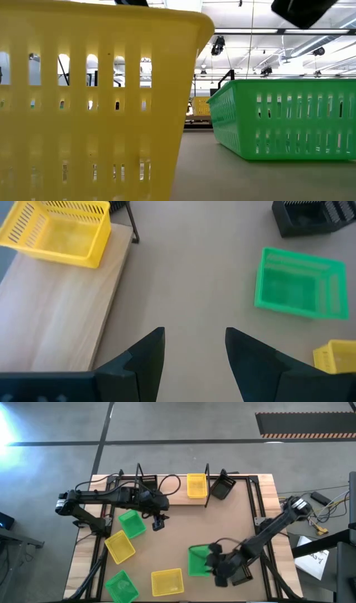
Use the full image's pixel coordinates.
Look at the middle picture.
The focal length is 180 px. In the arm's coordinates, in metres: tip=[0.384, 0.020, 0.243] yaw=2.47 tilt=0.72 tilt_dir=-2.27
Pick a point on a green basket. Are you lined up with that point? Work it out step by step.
Green basket: at (300, 283)
Where the gripper would land, going straight down: (182, 361)
Error right in the image: about 0.247 m
Error up in the image: about 0.152 m
Image right, in the arm's axes = (cos(yaw), sin(yaw)) = (cos(2.47), sin(2.47)) = (-0.783, 0.622)
Image up, in the arm's axes = (-sin(yaw), cos(yaw)) = (-0.622, -0.783)
Move = error right * image right + error up * image up = 0.247 * (-0.783, 0.622) + 0.152 * (-0.622, -0.783) = (-0.288, 0.035) m
Target = tip + move = (0.384, 0.020) + (-0.288, 0.035) = (0.096, 0.055) m
Distance to move = sqrt((-0.288)^2 + 0.035^2) = 0.290 m
Lined up (within 0.02 m)? 0.290 >= 0.02, so no
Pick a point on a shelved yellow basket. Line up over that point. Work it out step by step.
Shelved yellow basket: at (57, 230)
Where the gripper would land, going straight down: (182, 361)
Error right in the image: about -0.241 m
Error up in the image: about 0.230 m
Image right, in the arm's axes = (cos(yaw), sin(yaw)) = (cos(2.47), sin(2.47)) = (-0.783, 0.622)
Image up, in the arm's axes = (-sin(yaw), cos(yaw)) = (-0.622, -0.783)
Move = error right * image right + error up * image up = -0.241 * (-0.783, 0.622) + 0.230 * (-0.622, -0.783) = (0.046, -0.330) m
Target = tip + move = (0.384, 0.020) + (0.046, -0.330) = (0.430, -0.310) m
Distance to move = sqrt(0.046^2 + (-0.330)^2) = 0.333 m
Lined up to begin with (within 0.02 m)? 0.333 >= 0.02, so no
